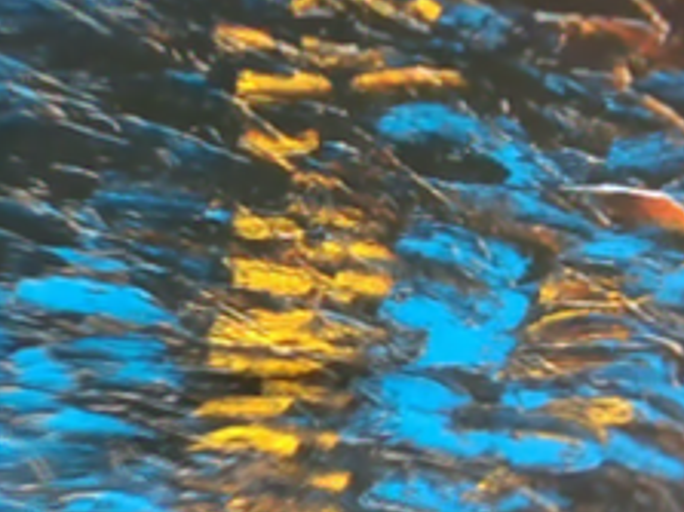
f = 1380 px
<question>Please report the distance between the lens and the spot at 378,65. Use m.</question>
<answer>The camera is 0.362 meters from the spot at 378,65.</answer>
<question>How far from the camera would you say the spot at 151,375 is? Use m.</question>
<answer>0.365 meters.</answer>
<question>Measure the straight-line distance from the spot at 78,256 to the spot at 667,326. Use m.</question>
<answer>My estimate is 0.158 meters.</answer>
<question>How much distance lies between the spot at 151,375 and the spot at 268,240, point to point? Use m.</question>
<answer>About 0.048 meters, straight-line.</answer>
